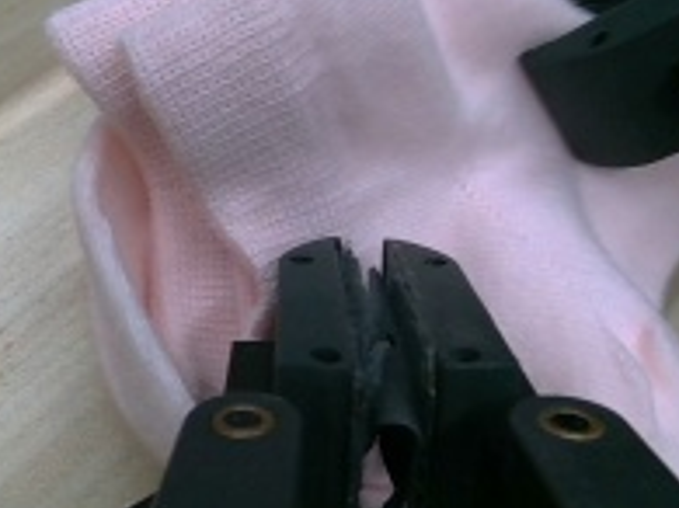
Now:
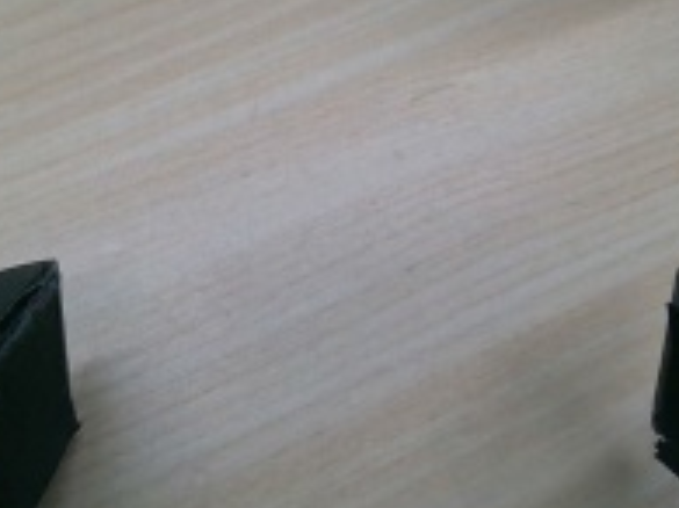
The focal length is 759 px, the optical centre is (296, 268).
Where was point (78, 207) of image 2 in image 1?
out of view
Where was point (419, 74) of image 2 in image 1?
out of view
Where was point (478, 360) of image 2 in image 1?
out of view
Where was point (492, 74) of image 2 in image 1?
out of view
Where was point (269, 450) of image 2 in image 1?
out of view
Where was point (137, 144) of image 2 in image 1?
out of view
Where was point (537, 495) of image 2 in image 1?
out of view
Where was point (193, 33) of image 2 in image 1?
out of view
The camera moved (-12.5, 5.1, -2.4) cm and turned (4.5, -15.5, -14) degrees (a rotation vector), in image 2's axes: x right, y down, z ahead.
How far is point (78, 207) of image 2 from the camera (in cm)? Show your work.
Match in image 1: out of view, so can't triangulate
Estimated depth ≈ 11.9 cm
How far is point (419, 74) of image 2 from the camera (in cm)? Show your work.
Match in image 1: out of view, so can't triangulate
Estimated depth ≈ 13.7 cm
